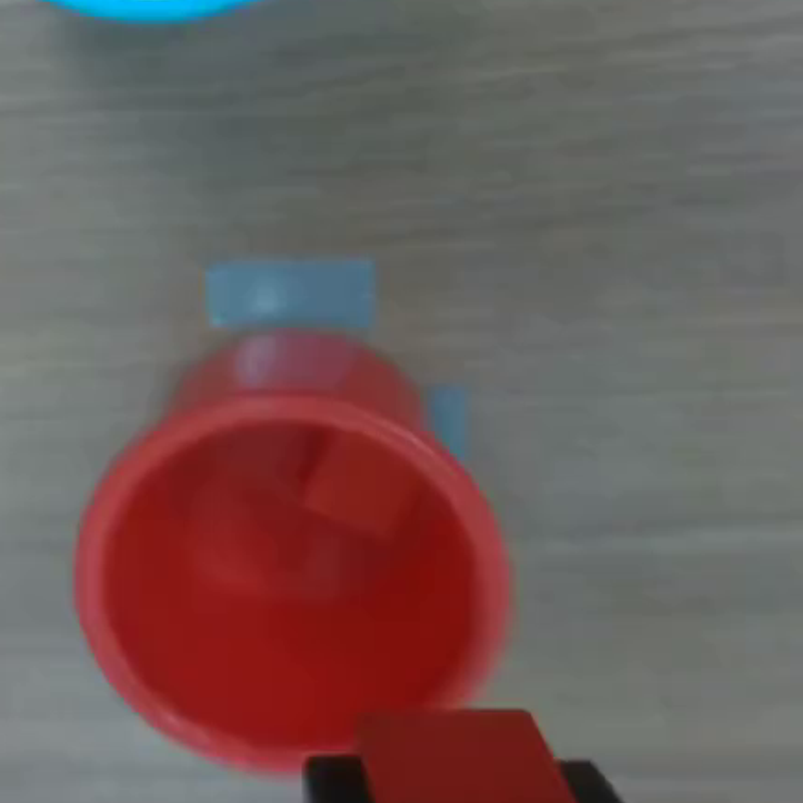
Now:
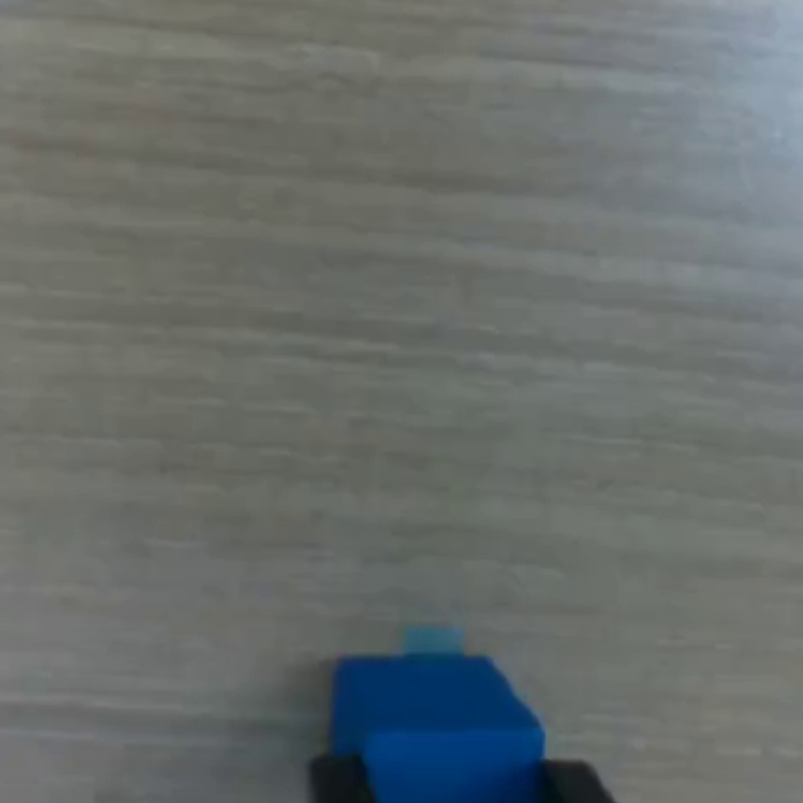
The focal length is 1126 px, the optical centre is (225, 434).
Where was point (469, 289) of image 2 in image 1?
out of view
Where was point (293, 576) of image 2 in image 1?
out of view
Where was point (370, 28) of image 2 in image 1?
out of view
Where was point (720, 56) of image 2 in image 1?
out of view
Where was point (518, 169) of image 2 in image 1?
out of view
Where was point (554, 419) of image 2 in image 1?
out of view
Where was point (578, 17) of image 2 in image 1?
out of view
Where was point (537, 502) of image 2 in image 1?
out of view
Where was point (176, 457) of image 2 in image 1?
out of view
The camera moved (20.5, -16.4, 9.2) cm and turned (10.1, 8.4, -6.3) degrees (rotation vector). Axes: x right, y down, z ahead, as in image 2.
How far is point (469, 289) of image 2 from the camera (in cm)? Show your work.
Same point in image 1: out of view, so can't triangulate
Estimated depth: about 17.0 cm
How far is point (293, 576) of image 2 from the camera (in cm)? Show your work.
Same point in image 1: out of view, so can't triangulate
Estimated depth: about 18.0 cm
